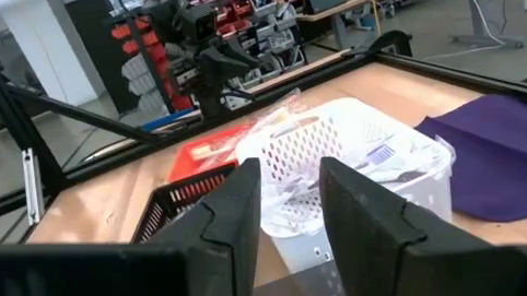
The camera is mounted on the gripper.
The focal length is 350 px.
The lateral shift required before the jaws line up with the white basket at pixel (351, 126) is 4.0in right.
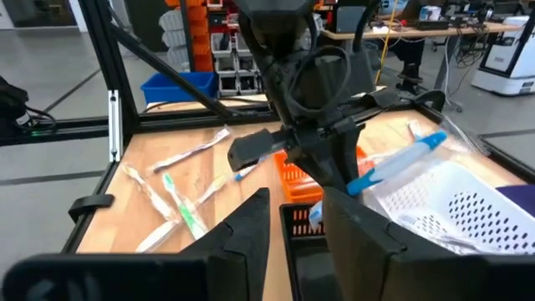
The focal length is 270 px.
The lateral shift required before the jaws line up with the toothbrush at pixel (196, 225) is 4.4in left.
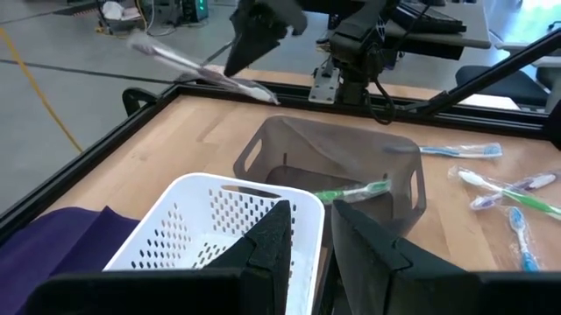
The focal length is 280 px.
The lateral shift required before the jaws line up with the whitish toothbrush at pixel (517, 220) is 11.0in right.
